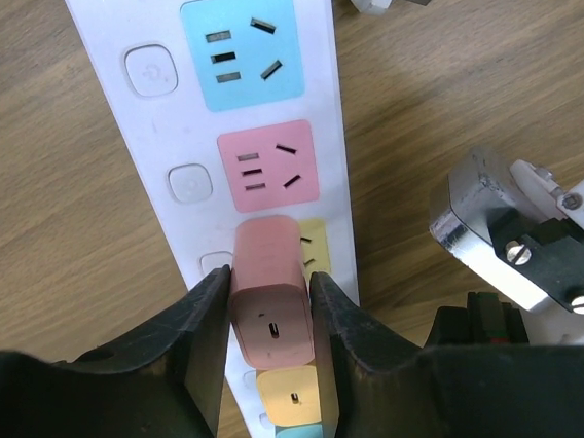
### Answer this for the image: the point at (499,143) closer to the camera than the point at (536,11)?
no

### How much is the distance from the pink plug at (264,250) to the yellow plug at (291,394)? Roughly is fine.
7 cm

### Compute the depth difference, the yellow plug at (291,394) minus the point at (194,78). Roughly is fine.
3 cm

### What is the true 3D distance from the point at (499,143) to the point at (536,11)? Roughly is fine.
6 cm

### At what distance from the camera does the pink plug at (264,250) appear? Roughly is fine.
15 cm

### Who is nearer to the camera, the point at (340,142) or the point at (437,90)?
the point at (340,142)

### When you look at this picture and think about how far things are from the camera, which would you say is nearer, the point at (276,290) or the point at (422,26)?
the point at (276,290)

